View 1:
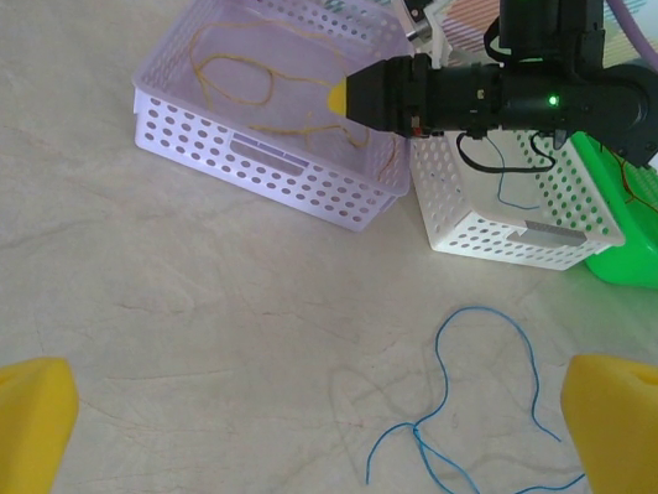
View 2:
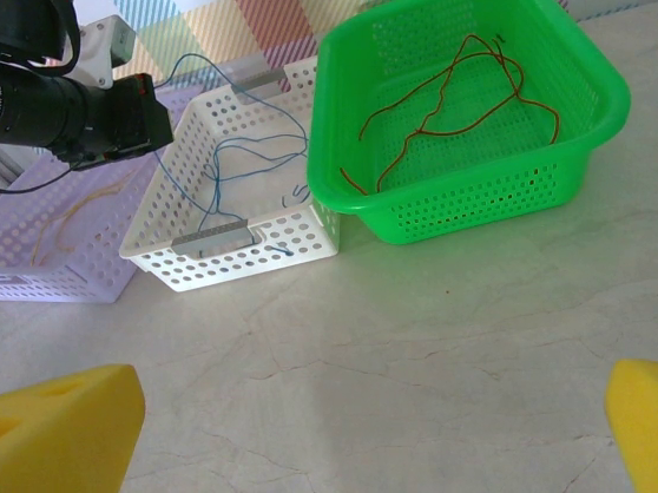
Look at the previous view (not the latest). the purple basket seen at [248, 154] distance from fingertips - 35 cm
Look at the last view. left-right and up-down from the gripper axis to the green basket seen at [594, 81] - right: 18 cm, up: 0 cm
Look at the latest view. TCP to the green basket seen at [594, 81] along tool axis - 31 cm
